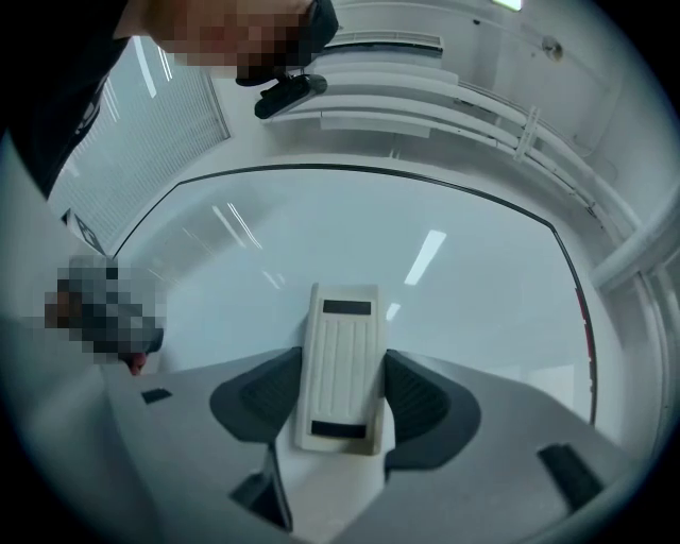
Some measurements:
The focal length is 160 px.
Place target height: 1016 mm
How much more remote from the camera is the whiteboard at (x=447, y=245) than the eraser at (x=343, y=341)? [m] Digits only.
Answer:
0.076
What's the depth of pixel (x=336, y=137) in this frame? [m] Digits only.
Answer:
1.361
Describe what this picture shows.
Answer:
A wide fisheye view shows a gripper with dark pads around a pale ridged object, in front of a glossy white surface with a dark edge, with part of a person at the upper left in a white room.
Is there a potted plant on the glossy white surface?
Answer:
No, there is no potted plant on it.
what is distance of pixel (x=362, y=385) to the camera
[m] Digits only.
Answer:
0.080
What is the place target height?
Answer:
The place target height is 1016 mm.
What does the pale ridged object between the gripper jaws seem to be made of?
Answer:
It seems to be made of plastic, with dark strips near its ends.
